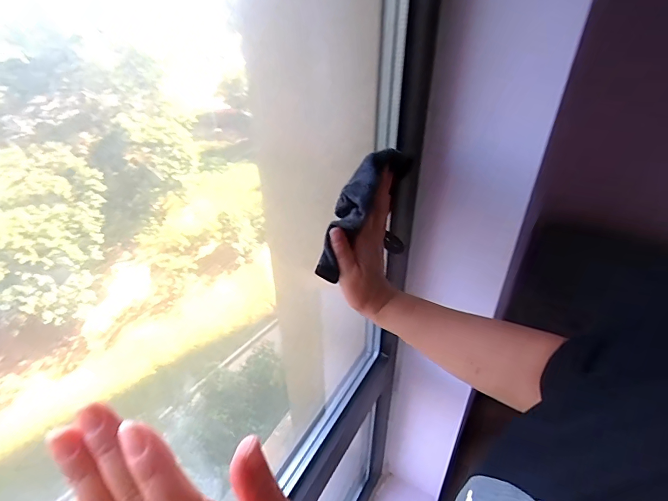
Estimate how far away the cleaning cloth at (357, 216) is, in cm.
43.5
